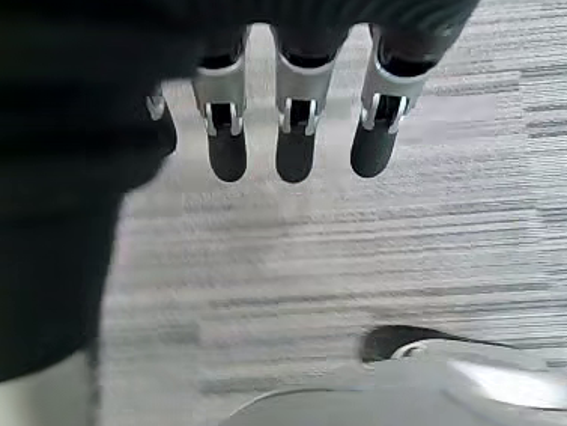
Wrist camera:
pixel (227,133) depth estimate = 18.8 cm.
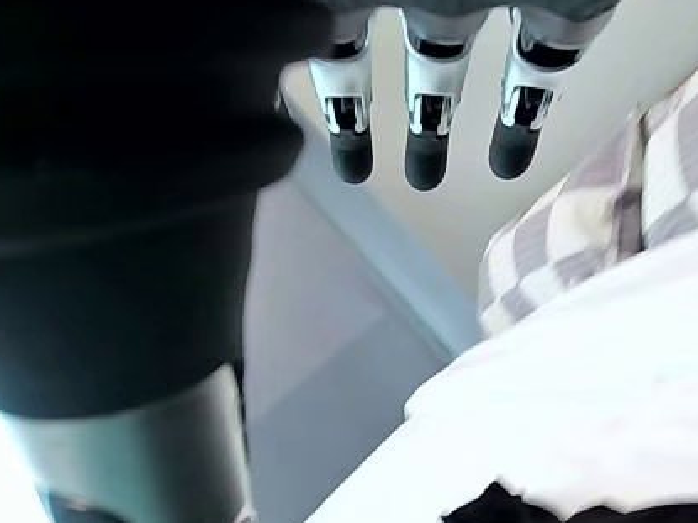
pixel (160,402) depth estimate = 6.3 cm.
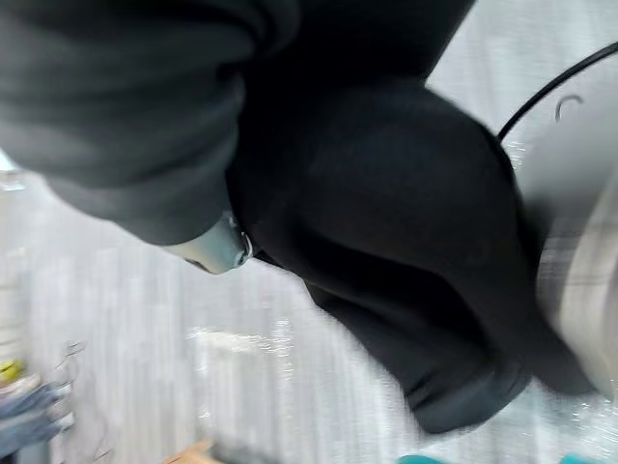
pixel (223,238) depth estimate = 8.6 cm.
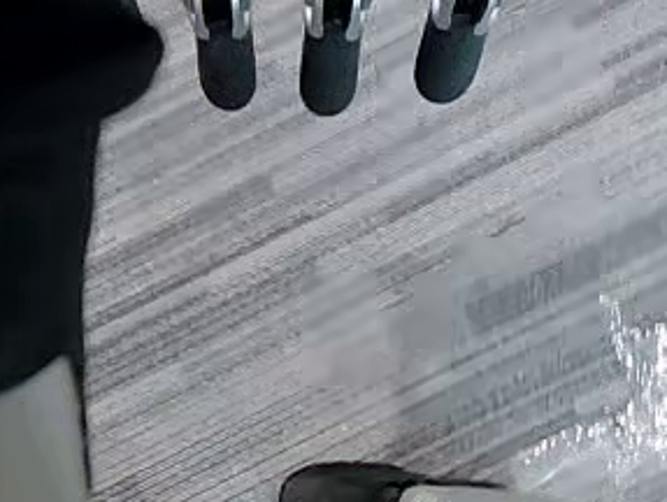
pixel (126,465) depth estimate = 52.2 cm.
